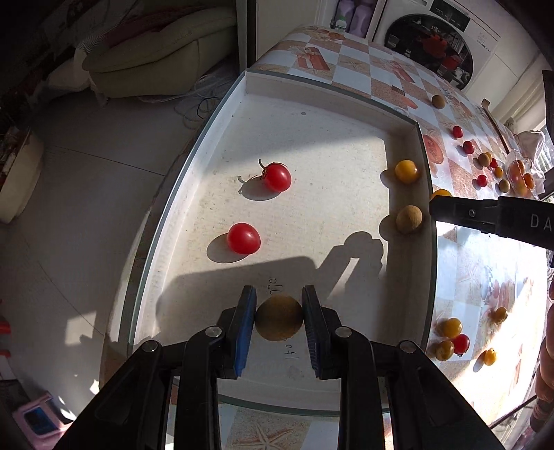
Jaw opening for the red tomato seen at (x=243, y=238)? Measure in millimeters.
23 mm.
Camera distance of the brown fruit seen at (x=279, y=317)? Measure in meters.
0.102 m.
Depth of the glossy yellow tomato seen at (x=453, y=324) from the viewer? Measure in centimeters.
14.3 cm.
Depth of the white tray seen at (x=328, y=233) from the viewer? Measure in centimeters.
16.7 cm.
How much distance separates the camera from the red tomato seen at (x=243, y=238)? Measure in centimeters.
14.1 cm.
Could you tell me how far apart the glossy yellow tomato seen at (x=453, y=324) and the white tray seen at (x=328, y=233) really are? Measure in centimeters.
15.9 cm.
